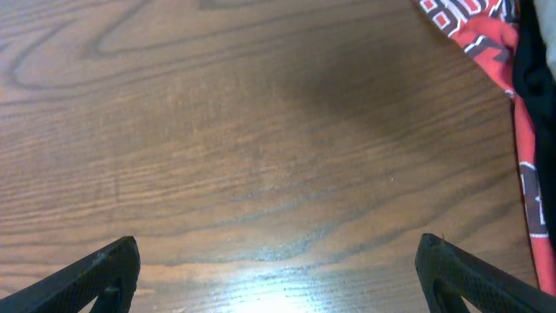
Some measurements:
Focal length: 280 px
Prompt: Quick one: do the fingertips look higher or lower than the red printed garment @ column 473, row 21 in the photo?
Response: Lower

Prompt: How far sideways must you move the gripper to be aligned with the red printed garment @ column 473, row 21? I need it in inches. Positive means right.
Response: +5.5

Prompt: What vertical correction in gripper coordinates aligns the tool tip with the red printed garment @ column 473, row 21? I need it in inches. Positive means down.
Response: -3.0

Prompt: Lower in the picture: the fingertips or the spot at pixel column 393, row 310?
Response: The spot at pixel column 393, row 310

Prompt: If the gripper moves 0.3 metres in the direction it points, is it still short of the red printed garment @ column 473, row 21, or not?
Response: No

